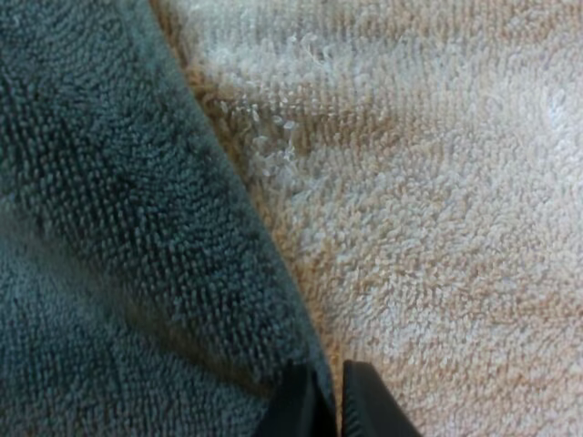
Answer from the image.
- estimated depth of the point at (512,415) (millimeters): 150
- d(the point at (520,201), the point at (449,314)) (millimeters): 33
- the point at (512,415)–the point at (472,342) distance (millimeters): 25
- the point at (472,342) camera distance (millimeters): 145
